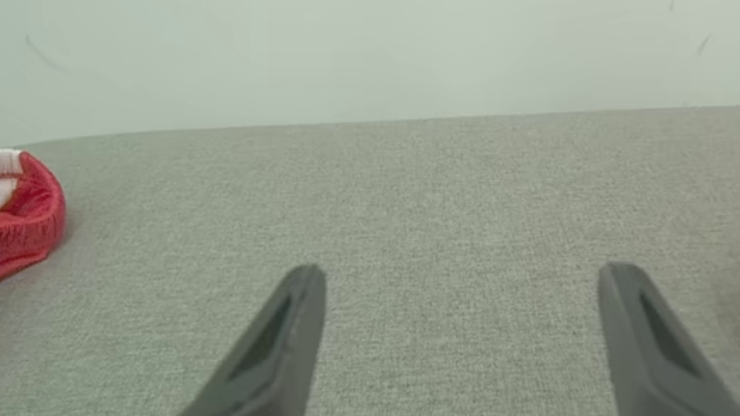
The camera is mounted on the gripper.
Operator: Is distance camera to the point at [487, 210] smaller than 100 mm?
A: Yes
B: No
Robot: B: No
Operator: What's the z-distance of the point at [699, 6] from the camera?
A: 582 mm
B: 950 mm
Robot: A: 582 mm
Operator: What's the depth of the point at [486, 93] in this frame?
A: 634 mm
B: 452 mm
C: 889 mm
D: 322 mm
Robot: A: 634 mm
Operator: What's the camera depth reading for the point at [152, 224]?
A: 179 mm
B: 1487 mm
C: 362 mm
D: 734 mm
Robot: C: 362 mm
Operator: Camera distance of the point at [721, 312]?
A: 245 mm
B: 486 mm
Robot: A: 245 mm
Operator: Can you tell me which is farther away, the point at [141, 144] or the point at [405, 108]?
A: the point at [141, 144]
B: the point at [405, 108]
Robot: B: the point at [405, 108]
